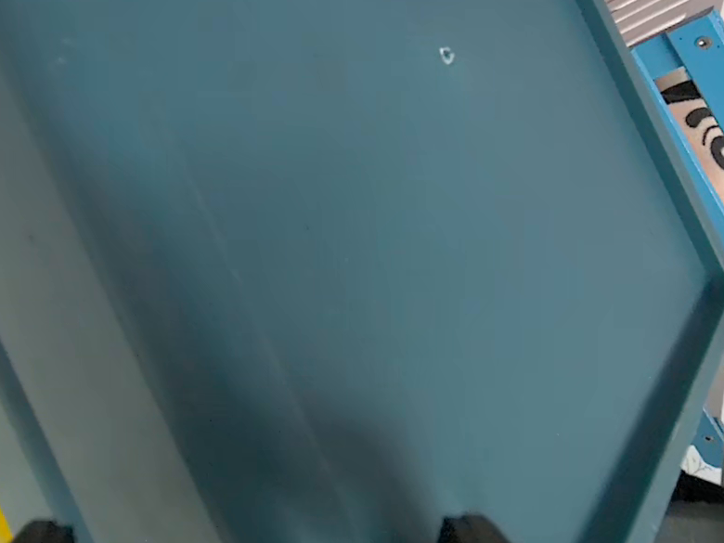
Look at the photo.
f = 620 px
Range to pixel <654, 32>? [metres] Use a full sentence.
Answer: Pixel <654, 32> is at a depth of 0.390 m.
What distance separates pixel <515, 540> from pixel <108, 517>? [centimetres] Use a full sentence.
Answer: The segment joining pixel <515, 540> and pixel <108, 517> has a length of 7.4 cm.
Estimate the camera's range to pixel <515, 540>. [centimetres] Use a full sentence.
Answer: From the lens, pixel <515, 540> is about 12.5 cm away.
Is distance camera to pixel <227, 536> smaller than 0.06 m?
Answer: No
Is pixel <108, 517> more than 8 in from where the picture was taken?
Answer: No
